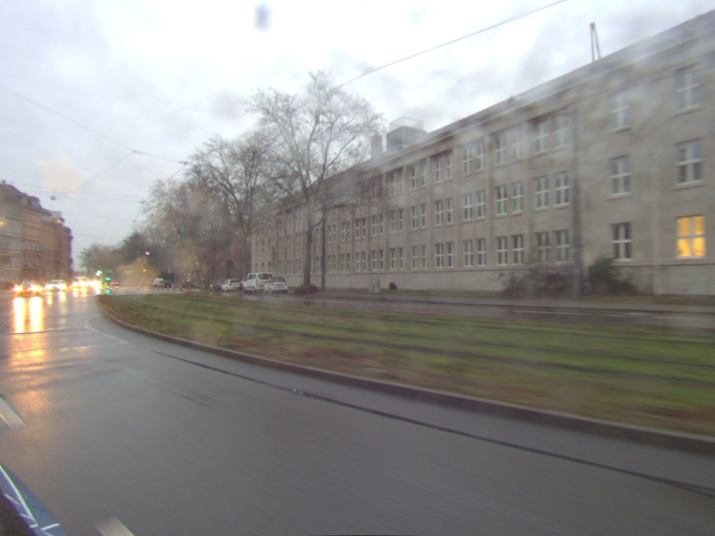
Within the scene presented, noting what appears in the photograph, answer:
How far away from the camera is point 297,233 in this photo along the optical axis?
62118mm

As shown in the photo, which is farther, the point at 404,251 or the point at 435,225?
the point at 404,251

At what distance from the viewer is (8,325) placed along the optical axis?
50.3ft

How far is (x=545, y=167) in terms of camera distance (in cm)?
2794

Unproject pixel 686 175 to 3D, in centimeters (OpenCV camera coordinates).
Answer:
(1811, -493, 2415)

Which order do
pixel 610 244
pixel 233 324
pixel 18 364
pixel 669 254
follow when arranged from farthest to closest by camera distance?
pixel 610 244, pixel 669 254, pixel 233 324, pixel 18 364

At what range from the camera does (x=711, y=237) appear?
20.0m

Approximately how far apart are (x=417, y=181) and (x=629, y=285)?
2131cm

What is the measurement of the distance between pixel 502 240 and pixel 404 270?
11.0 m

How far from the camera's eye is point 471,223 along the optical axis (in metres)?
33.5

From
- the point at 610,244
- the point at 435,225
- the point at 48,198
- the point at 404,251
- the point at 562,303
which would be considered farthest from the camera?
the point at 48,198

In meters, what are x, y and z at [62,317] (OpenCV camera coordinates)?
(-11.94, 1.94, 18.37)

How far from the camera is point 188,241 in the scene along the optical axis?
69112 millimetres

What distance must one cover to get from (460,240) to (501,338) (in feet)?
84.8

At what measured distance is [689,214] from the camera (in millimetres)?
20791

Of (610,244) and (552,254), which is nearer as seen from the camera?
(610,244)

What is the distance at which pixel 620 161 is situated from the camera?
2374cm

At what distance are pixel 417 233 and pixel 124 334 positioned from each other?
97.2ft

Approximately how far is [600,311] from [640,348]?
34.5 ft

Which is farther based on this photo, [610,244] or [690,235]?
[610,244]

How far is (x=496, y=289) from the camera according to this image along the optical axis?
30.9 m

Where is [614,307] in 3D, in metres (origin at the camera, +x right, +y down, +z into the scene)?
(9.93, 1.50, 17.01)

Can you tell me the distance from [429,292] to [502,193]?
348 inches
